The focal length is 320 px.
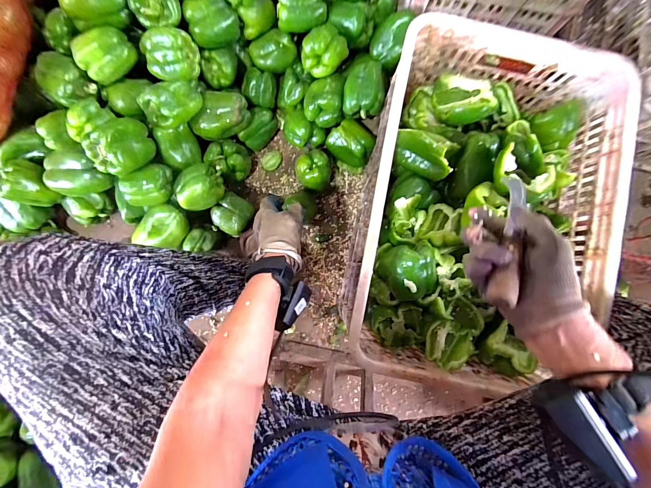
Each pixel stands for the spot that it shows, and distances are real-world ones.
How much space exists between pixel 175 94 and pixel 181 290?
0.352 metres

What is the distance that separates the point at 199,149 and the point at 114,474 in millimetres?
548

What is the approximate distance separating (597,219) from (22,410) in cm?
71.5

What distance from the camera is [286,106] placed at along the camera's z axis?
0.679m

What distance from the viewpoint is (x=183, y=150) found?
632mm

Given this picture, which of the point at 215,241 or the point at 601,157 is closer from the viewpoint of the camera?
the point at 601,157

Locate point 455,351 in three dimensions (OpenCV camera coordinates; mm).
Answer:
(202, 166, 492)

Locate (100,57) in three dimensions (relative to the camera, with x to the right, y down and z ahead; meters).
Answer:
(-0.384, -0.321, 0.545)

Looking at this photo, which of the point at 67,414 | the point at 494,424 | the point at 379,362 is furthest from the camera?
the point at 379,362

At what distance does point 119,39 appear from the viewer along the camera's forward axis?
0.548m

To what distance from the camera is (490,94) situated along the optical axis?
0.518 metres

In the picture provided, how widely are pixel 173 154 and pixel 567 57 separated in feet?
2.264

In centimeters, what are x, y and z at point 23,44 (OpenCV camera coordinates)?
(-55.0, -36.5, 58.4)

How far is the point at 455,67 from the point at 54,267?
0.624 meters

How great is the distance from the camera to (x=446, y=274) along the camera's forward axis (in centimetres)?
47.5

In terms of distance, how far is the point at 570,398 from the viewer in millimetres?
235

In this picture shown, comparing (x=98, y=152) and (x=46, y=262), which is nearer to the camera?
(x=46, y=262)

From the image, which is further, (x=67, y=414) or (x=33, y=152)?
(x=33, y=152)

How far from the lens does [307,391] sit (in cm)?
70.5

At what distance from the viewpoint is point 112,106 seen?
581 millimetres

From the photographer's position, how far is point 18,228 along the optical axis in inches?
25.69

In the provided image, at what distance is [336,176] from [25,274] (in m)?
0.558

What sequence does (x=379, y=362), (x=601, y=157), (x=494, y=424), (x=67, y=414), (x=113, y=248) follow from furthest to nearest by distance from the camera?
(x=601, y=157), (x=379, y=362), (x=113, y=248), (x=494, y=424), (x=67, y=414)
